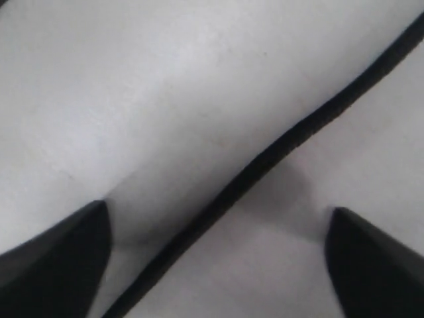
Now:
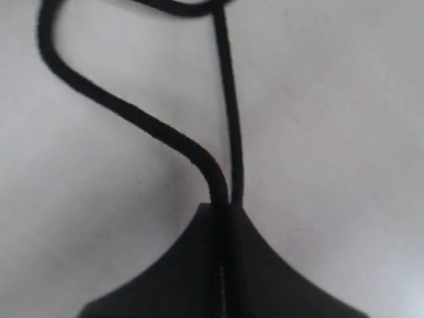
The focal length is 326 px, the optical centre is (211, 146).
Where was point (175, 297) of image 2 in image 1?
on the gripper
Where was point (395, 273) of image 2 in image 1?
out of view
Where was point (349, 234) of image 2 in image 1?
out of view
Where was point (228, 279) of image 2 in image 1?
on the gripper
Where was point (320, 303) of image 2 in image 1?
on the gripper
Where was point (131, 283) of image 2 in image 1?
on the gripper
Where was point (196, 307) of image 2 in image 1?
on the gripper
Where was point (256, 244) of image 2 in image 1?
on the gripper
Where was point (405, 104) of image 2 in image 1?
out of view
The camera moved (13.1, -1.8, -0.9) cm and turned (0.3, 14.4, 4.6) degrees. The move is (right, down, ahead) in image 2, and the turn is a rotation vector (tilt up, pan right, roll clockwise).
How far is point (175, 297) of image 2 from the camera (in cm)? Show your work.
In image 1: it moves with the camera, so can't triangulate
Estimated depth ≈ 6.0 cm
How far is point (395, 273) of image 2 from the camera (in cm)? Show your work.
In image 1: out of view, so can't triangulate
Estimated depth ≈ 21.0 cm
